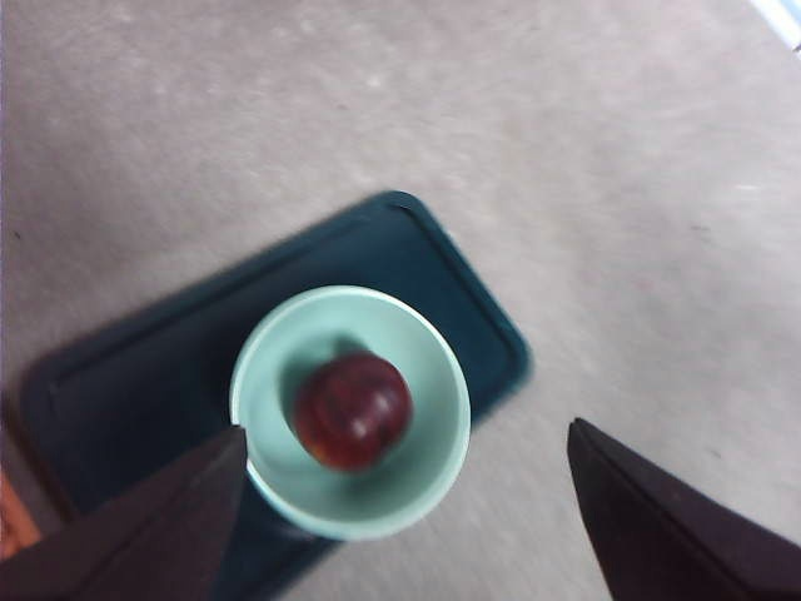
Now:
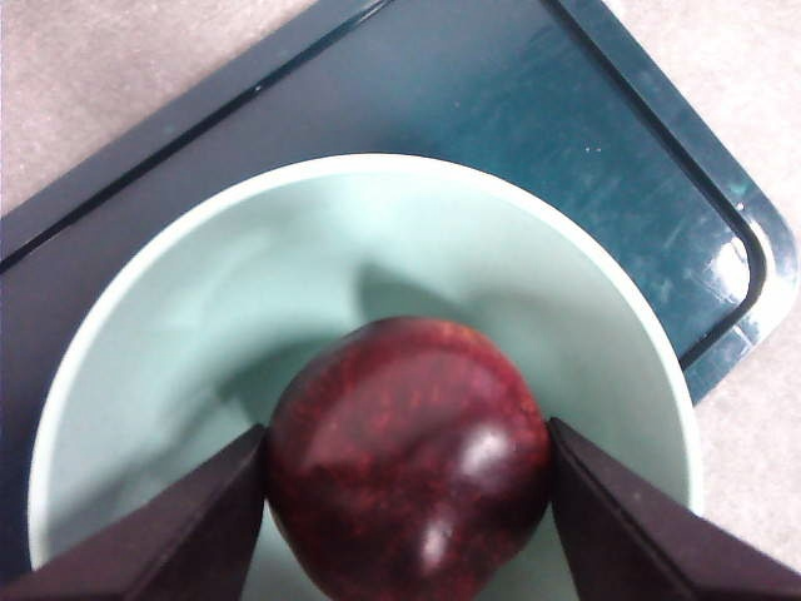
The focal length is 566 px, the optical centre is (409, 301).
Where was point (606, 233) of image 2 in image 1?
[445, 339]
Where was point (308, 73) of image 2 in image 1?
[312, 253]
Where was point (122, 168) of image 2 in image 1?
[222, 287]
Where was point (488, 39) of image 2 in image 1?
[395, 247]
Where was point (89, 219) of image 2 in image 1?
[204, 310]
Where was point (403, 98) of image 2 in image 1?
[355, 269]
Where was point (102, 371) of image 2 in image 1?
[244, 364]
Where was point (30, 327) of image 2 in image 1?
[171, 357]
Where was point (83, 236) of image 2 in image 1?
[200, 317]
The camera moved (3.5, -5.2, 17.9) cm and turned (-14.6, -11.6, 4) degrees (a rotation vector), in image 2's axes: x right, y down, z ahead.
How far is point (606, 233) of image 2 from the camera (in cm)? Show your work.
Same point in image 1: (445, 339)
Lens distortion: small
With the camera's turn undone = (445, 339) rotated by (14.6, 11.6, -4) degrees = (563, 185)
Disparity in y = 185 − 233 = -48 px
Pixels from centre = 185 − 301 = -116 px
Depth = (focal length × move down − pixels from centre × move ahead) / disparity = (566 × (-5.2) − (-116) × 17.9) / (-48) = (-2943.2 − (-2076.4)) / (-48) = -866.8 / (-48) = 18.1 cm
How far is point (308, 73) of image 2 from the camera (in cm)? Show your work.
Same point in image 1: (312, 253)
Lens distortion: small
With the camera's turn undone = (312, 253) rotated by (14.6, 11.6, -4) degrees = (418, 106)
Disparity in x = 418 − 308 = 110 px
Pixels from centre = 418 − 409 = 9 px
Depth = (focal length × move right − pixels from centre × move ahead) / disparity = (566 × 3.5 − 9 × 17.9) / 110 = (1981 − 161.1) / 110 = 1819.9 / 110 = 16.5 cm
